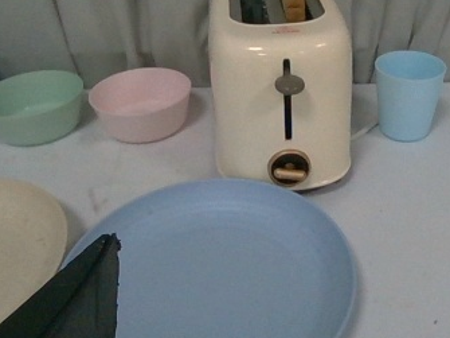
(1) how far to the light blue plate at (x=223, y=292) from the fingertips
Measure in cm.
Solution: 35 cm
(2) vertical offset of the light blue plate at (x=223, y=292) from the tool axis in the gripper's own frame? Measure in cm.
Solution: down 27 cm
